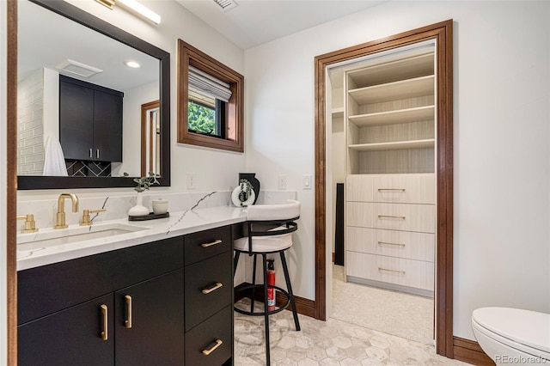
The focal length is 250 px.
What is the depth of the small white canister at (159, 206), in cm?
155.9
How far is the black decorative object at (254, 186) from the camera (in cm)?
223.8
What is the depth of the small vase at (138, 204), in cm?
145.9
